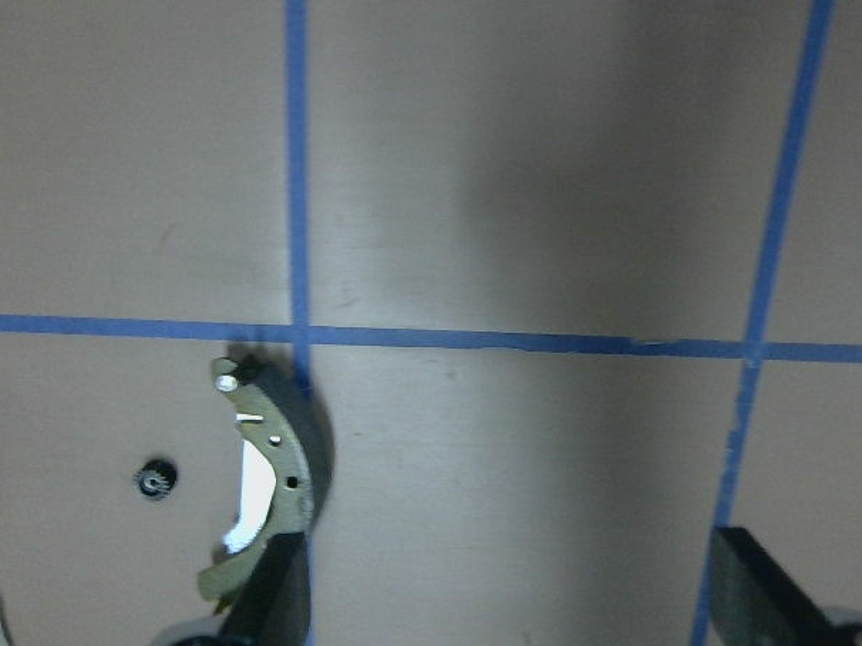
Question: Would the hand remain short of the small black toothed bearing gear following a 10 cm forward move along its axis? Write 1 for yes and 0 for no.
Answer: 1

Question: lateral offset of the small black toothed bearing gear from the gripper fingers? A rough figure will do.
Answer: 18 cm left

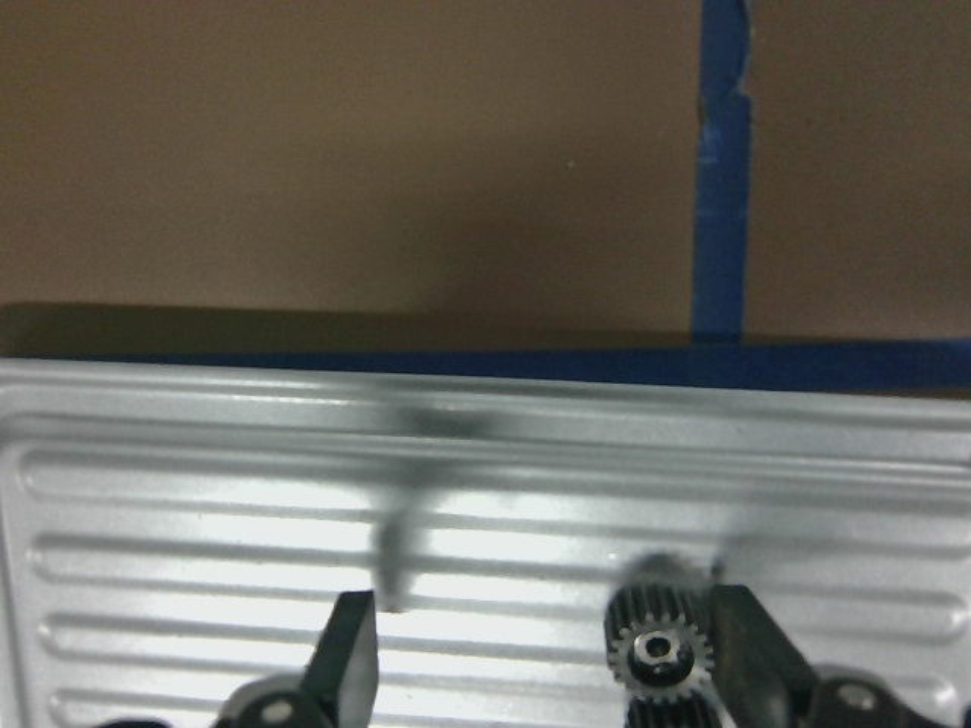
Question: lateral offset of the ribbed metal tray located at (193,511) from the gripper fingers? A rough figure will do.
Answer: 8 cm left

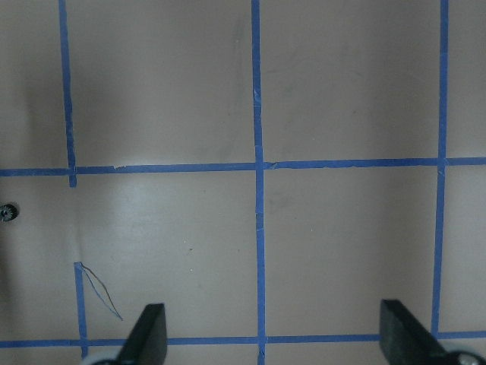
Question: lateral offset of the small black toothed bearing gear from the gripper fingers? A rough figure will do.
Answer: 32 cm left

